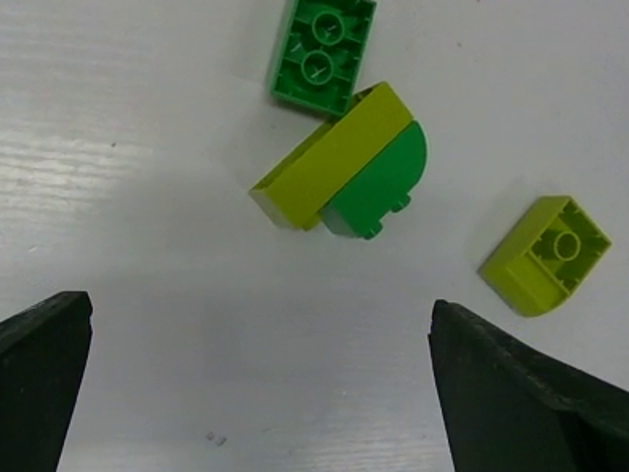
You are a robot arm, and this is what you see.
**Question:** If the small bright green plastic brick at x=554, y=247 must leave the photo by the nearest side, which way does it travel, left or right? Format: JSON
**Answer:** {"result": "right"}

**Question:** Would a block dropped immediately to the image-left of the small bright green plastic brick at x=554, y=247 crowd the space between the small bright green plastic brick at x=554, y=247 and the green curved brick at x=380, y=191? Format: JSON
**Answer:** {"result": "yes"}

